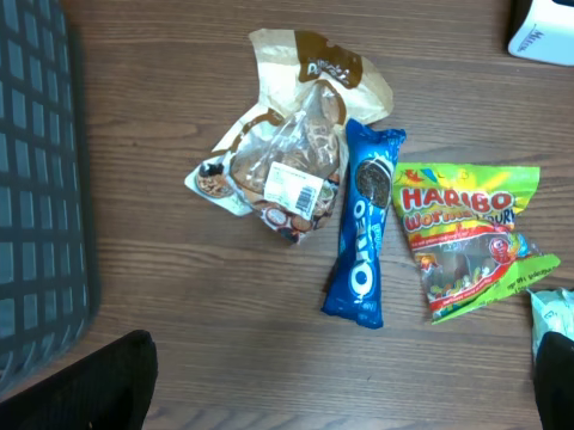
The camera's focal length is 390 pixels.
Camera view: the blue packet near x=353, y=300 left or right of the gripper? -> right
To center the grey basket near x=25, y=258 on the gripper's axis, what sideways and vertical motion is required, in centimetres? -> 21.8 centimetres left and 7.2 centimetres down
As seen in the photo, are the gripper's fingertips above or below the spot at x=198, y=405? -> above
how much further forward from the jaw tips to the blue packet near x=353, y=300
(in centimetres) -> about 21.5 centimetres
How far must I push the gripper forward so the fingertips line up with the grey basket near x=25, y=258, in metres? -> about 0.155 metres
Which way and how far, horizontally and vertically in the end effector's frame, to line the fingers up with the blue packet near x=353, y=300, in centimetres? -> 1.2 centimetres right and 15.4 centimetres down
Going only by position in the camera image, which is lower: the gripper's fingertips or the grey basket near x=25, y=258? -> the gripper's fingertips
